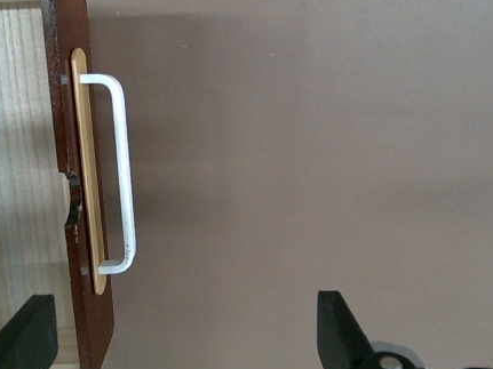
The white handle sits 8.9 inches from the gripper's fingertips.
